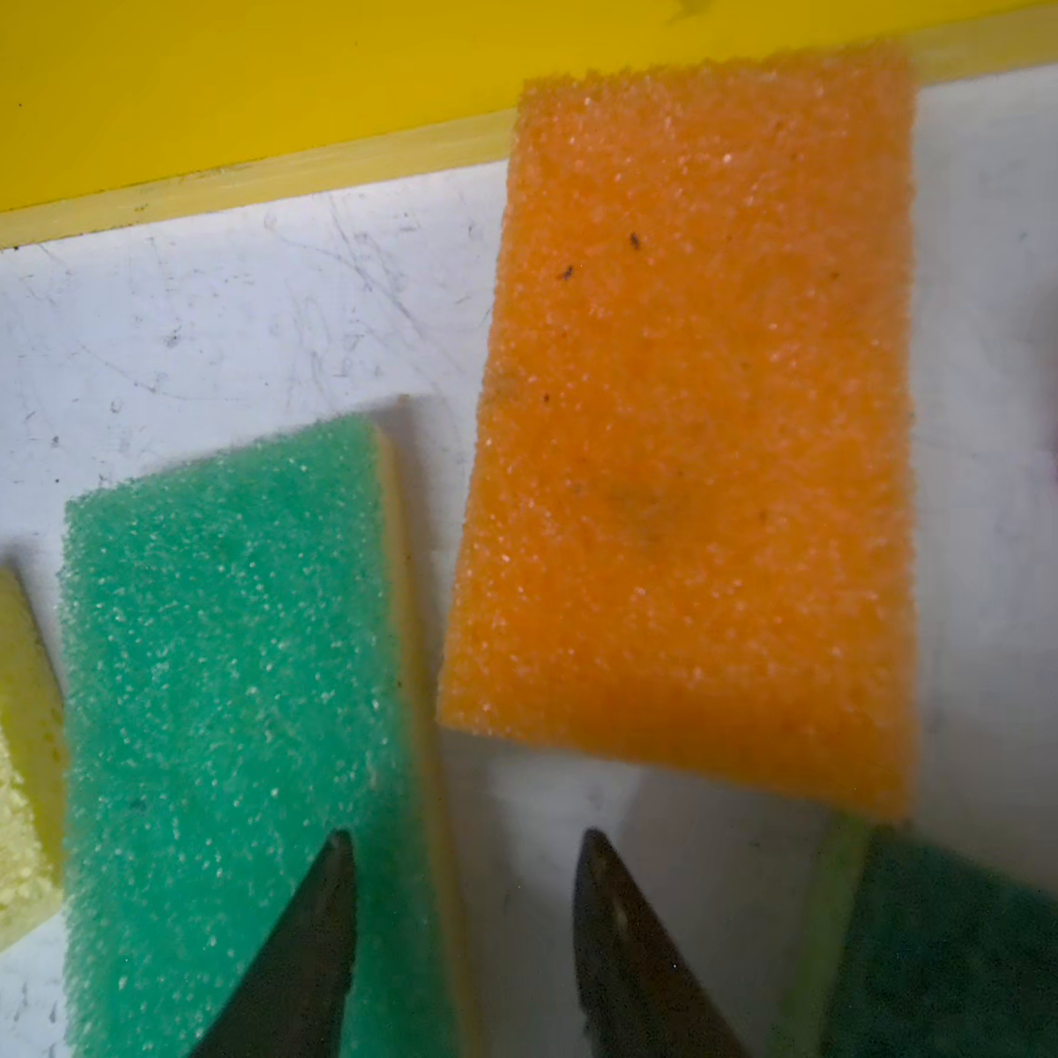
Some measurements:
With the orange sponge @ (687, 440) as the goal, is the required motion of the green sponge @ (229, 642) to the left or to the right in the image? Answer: right
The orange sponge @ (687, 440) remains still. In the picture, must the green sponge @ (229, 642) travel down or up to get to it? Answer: up
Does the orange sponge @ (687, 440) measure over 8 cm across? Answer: nope
